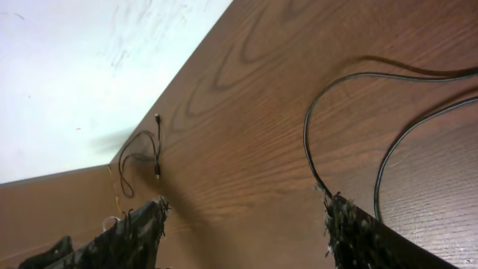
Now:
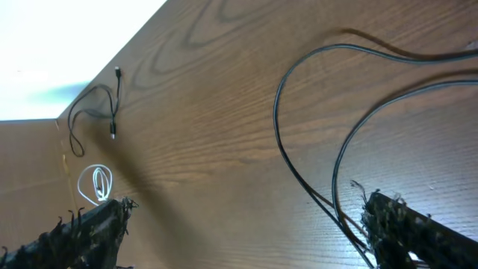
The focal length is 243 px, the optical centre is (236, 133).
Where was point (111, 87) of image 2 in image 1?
[153, 132]
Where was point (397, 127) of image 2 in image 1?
[434, 146]
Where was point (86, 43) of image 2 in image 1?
[129, 98]
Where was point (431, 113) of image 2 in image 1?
[469, 128]
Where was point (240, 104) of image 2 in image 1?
[271, 137]
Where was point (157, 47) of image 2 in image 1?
[190, 93]
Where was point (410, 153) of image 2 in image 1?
[455, 172]
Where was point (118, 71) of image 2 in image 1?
[158, 117]
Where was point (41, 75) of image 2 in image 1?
[95, 130]
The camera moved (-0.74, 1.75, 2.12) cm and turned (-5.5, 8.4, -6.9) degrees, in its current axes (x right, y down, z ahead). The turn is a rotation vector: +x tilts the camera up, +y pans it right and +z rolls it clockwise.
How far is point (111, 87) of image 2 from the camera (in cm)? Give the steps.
In image 1: (153, 132)
Lens distortion: small
Corrected for the turn = (153, 132) rotated by (5.5, -8.4, 6.9) degrees = (112, 95)
Disparity in y = 95 - 87 = 8 px, too small to triangulate
Depth by eye ≈ 62.4 cm
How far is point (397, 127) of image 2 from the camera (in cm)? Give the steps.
In image 1: (434, 146)
Lens distortion: small
Corrected for the turn = (434, 146) rotated by (5.5, -8.4, 6.9) degrees = (379, 142)
Disparity in x = 379 - 397 = -18 px
Pixels from centre = 379 - 236 = 143 px
Depth = (focal length · move right - pixels from centre · move ahead) / disparity = (243 · (-0.74) - 143 · 2.12) / (-18) = (-179.82 - 303.16) / (-18) = -482.98 / (-18) = 26.8 cm
